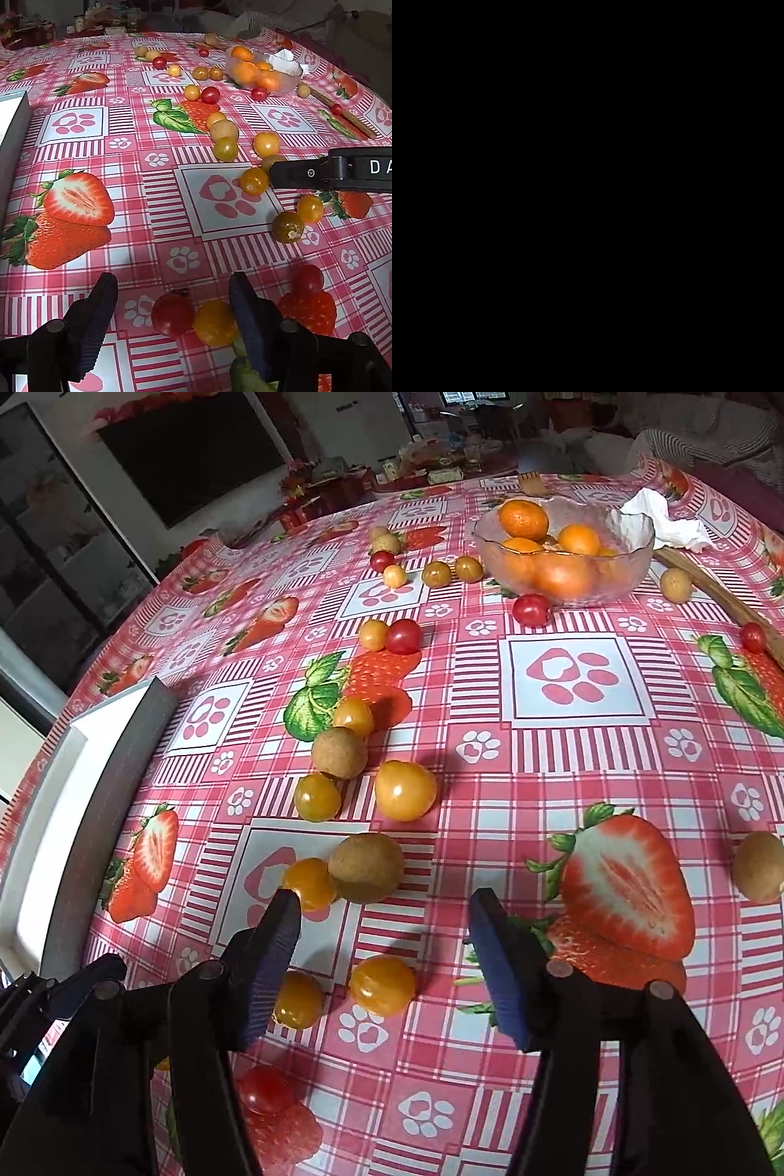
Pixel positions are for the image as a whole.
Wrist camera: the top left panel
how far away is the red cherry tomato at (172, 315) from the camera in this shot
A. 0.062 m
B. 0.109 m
B
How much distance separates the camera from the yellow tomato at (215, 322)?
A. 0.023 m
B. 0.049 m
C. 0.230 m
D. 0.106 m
D
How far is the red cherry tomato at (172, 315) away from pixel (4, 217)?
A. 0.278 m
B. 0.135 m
B
